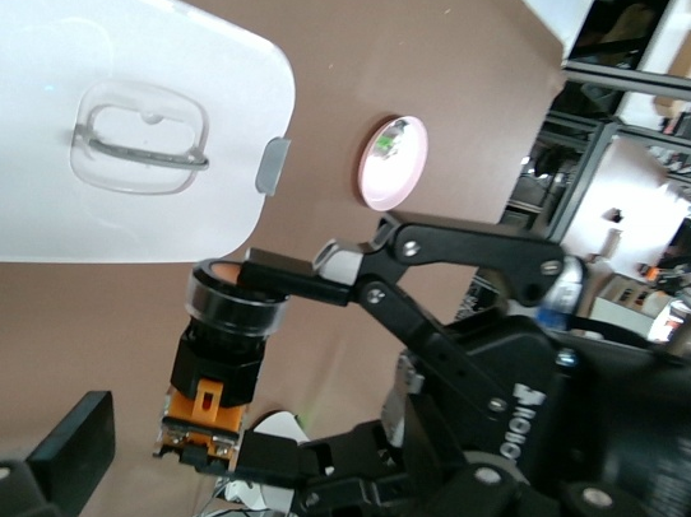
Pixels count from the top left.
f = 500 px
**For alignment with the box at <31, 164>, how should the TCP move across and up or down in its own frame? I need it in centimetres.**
18.8 left, 9.6 up

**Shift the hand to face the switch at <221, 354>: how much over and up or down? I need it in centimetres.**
1.3 left, 1.9 up

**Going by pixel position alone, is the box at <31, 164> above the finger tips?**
yes

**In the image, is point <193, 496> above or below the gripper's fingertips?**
below

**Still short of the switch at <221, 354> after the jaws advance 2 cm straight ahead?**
no

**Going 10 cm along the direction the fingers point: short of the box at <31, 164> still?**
yes

